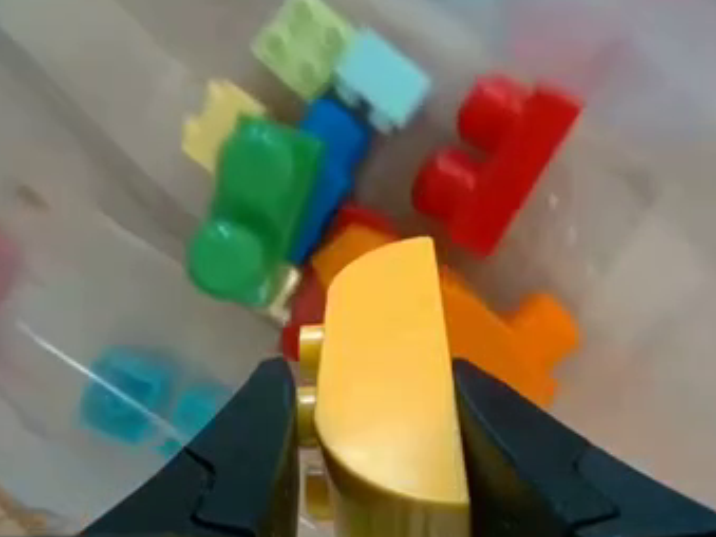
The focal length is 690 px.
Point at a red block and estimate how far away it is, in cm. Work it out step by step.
Location: (516, 119)
Edges: (446, 226), (535, 87)
Apparent size = √((535 − 446)² + (226 − 87)²) = 165 px
True size ≈ 5.8 cm
Distance = focal length × true size ÷ apparent size = 690 × 5.8 ÷ 165 = 24.3 cm
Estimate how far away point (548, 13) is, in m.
0.27
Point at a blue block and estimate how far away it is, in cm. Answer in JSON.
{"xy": [332, 125], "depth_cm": 25.7}
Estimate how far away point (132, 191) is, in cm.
30.6
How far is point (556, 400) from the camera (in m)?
0.29
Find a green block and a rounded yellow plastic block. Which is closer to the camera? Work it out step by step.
Green block: pixel (300, 43), depth ≈ 26.1 cm
Rounded yellow plastic block: pixel (389, 440), depth ≈ 8.9 cm
Comparison: 8.9 < 26.1
Closer to the camera: rounded yellow plastic block
